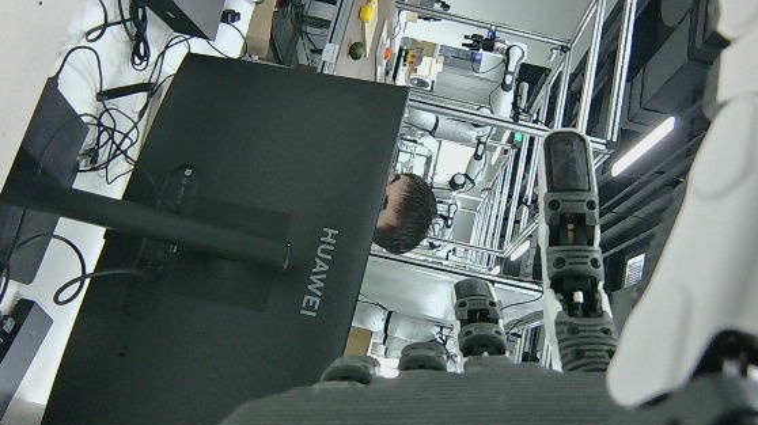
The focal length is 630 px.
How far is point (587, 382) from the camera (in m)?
0.11
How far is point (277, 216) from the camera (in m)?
0.77
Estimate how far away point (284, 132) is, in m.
0.81
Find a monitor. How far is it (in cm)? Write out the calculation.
Location: (269, 151)
Edges: (108, 234), (352, 315)
Size in pixels = sqrt((352 - 108)**2 + (315 - 234)**2) = 257 px
Real size ~ 31.8 cm
Distance from the camera = focal length * real size / size in pixels = 630 * 31.8 / 257 = 78.0 cm
